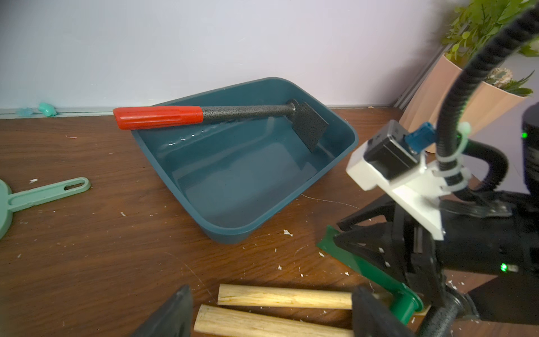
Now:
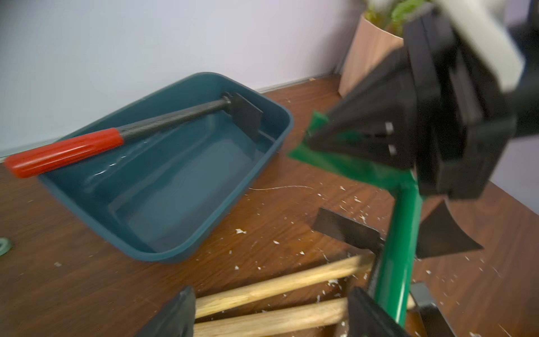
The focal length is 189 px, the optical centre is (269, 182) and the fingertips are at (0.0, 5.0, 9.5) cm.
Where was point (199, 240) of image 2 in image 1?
[254, 229]
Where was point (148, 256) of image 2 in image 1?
[212, 227]
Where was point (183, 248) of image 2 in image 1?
[242, 231]
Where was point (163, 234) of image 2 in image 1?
[218, 213]
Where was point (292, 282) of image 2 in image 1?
[337, 300]
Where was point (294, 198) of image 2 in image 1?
[343, 216]
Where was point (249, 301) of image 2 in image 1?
[290, 305]
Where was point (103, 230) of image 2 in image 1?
[177, 191]
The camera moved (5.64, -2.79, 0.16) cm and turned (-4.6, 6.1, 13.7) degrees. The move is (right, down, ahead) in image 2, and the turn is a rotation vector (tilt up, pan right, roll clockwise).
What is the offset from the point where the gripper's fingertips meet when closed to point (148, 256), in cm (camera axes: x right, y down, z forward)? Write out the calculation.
In image 1: (212, 227)
Lens distortion: small
Without the rotation = (212, 227) rotated by (4.6, -6.1, -13.7) degrees = (202, 227)
Disparity in x = 202 − 148 = 54 px
Pixels from centre = 202 − 269 = -67 px
Depth = (focal length × move right − pixels from centre × move ahead) ÷ disparity = (189 × 5.64 − (-67) × 0.16) ÷ 54 = (1065.96 − (-10.72)) ÷ 54 = 1076.68 ÷ 54 = 19.9 cm
Right of the camera ≈ -12.7 cm
Down from the camera ≈ 7.2 cm
From the fingertips = (right, down, depth) − fingertips = (-12.7, 7.2, 19.9) − (0.0, 5.0, 9.5) = (-12.7, 2.2, 10.4) cm
Would closing now pinch that exact spot? no
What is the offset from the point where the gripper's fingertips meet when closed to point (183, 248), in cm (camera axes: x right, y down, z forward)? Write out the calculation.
In image 1: (242, 231)
Lens distortion: small
Without the rotation = (242, 231) rotated by (4.6, -6.1, -13.7) degrees = (233, 223)
Disparity in x = 233 − 183 = 50 px
Pixels from centre = 233 − 269 = -36 px
Depth = (focal length × move right − pixels from centre × move ahead) ÷ disparity = (189 × 5.64 − (-36) × 0.16) ÷ 50 = (1065.96 − (-5.76)) ÷ 50 = 1071.72 ÷ 50 = 21.4 cm
Right of the camera ≈ -9.8 cm
Down from the camera ≈ 6.8 cm
From the fingertips = (right, down, depth) − fingertips = (-9.8, 6.8, 21.4) − (0.0, 5.0, 9.5) = (-9.8, 1.8, 11.9) cm
Would closing now pinch that exact spot? no
